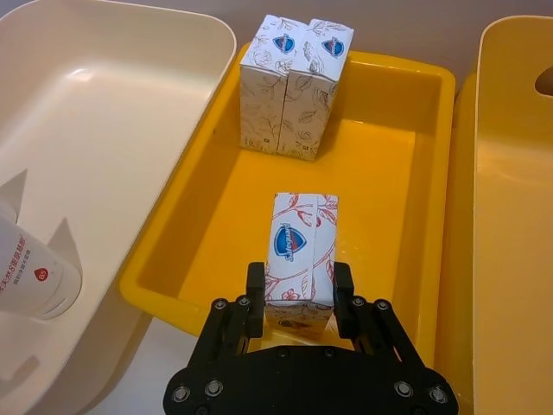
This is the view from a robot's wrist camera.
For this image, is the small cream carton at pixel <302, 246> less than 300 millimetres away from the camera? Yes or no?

yes

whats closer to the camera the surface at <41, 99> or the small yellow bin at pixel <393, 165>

the small yellow bin at pixel <393, 165>

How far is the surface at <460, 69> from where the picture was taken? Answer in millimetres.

~279 millimetres

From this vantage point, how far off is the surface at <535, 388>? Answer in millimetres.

~231 millimetres

